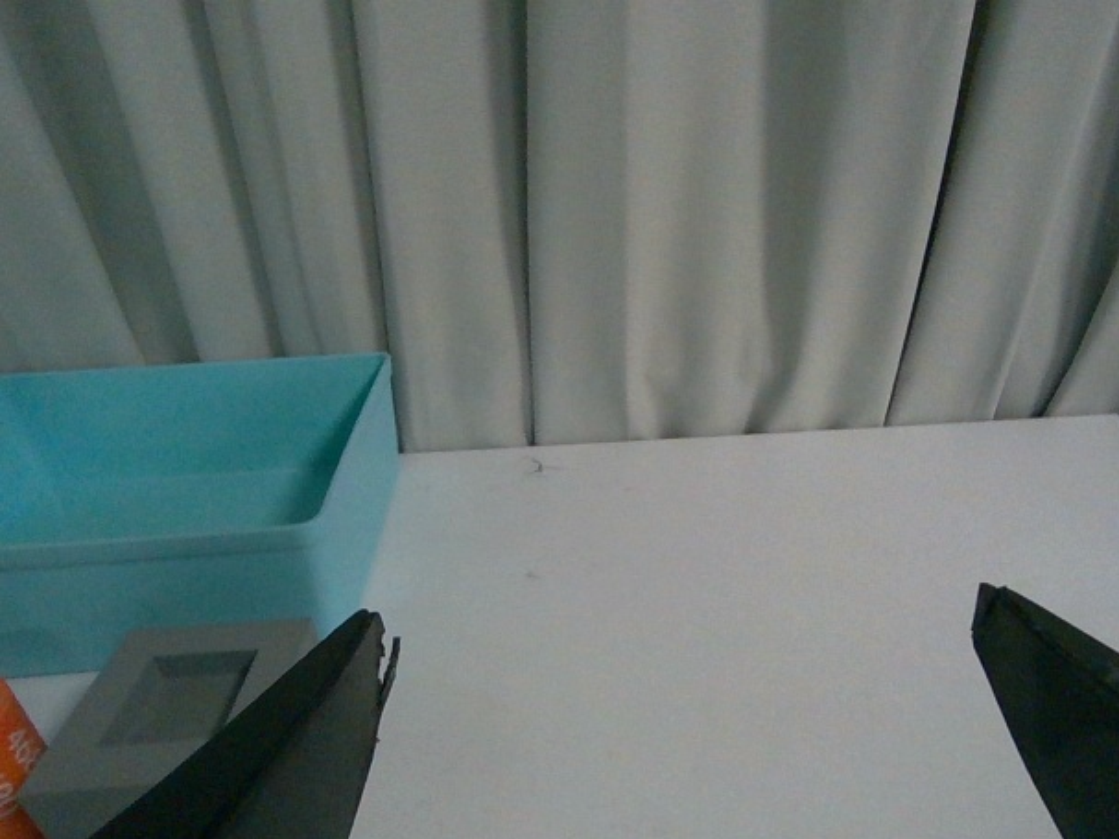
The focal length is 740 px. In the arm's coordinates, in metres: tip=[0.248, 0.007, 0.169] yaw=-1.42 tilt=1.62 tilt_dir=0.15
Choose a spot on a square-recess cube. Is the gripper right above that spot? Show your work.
Square-recess cube: pixel (157, 709)
Where the gripper would land: below the image
Error right in the image ≈ -0.215 m
Error up in the image ≈ 0.166 m
Image right, in the arm's axes = (cos(yaw), sin(yaw)) = (cos(-1.42), sin(-1.42)) = (0.150, -0.989)
Image up, in the arm's axes = (-sin(yaw), cos(yaw)) = (0.989, 0.150)
Move = error right * image right + error up * image up = -0.215 * (0.150, -0.989) + 0.166 * (0.989, 0.150) = (0.132, 0.238) m
Target = tip + move = (0.248, 0.007) + (0.132, 0.238) = (0.380, 0.245) m
Length of the move = sqrt(0.132^2 + 0.238^2) = 0.272 m
Lined up (within 0.02 m)? 0.272 >= 0.02, so no
